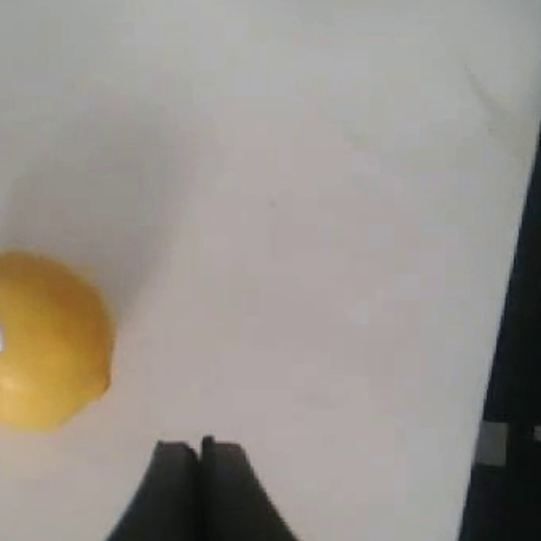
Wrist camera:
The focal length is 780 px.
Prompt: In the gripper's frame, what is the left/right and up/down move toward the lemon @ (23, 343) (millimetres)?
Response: 53 millimetres left, 29 millimetres down

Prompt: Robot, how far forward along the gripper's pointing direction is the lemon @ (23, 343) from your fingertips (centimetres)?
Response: 12.2 centimetres

